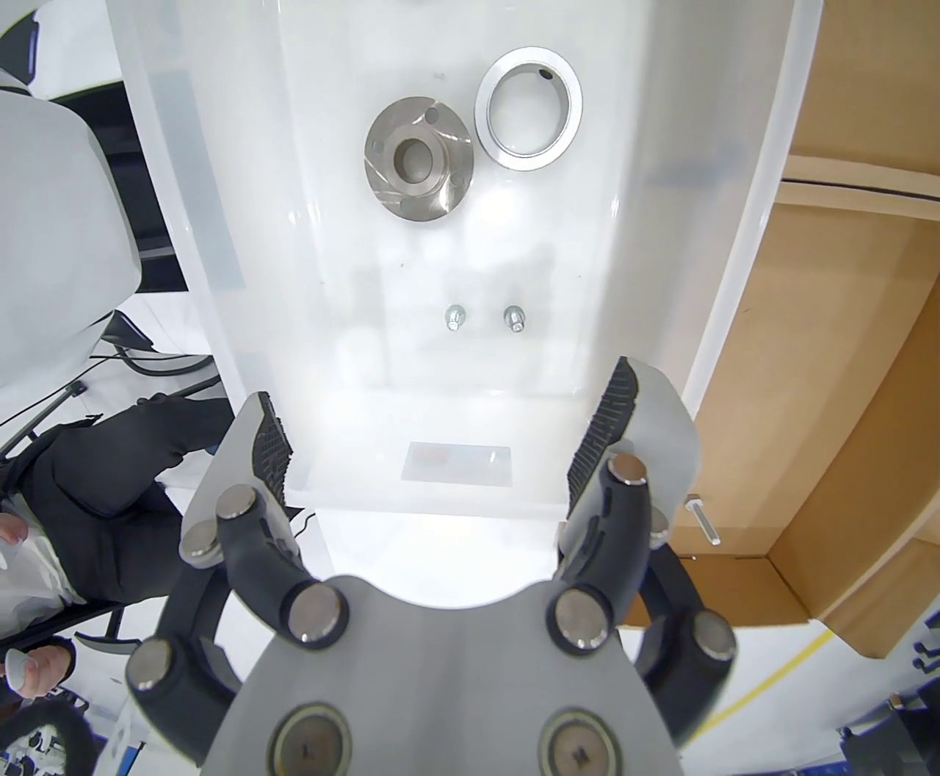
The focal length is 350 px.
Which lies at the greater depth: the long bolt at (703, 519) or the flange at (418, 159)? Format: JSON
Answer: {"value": "long bolt"}
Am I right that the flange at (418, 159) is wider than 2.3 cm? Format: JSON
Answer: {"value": true}
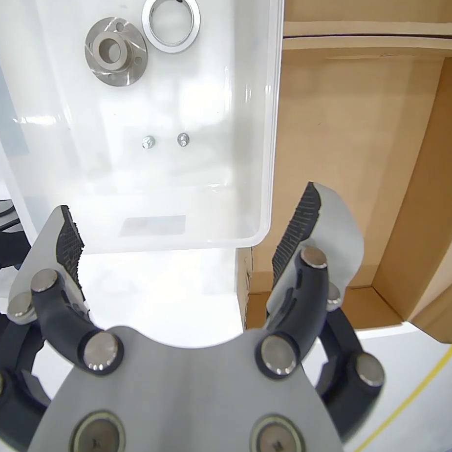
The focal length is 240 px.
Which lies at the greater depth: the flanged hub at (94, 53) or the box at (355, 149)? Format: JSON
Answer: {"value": "box"}
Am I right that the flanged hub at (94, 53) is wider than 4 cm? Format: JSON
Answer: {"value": true}
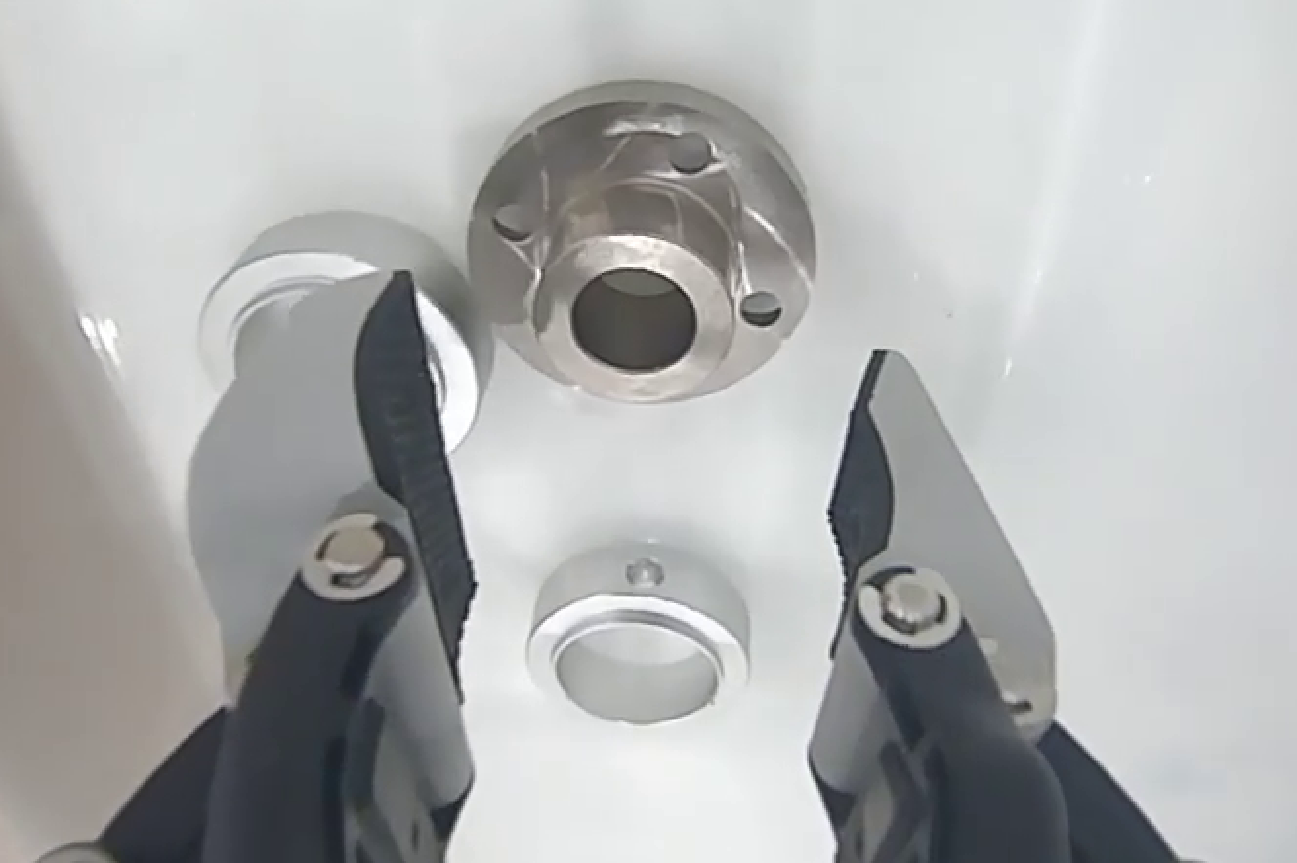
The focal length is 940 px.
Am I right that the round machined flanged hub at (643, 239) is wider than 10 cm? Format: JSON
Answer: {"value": false}
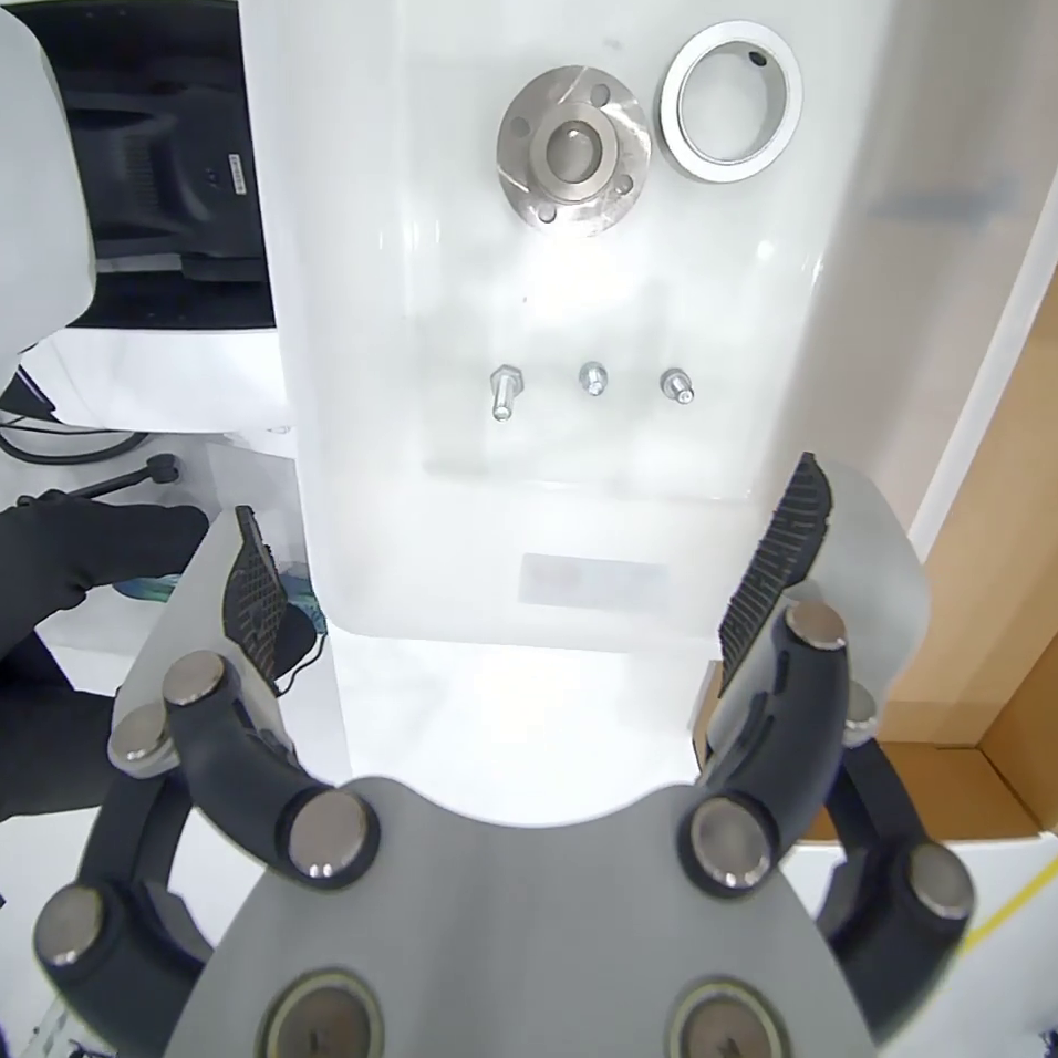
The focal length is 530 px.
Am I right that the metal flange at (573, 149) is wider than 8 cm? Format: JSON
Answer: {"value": false}
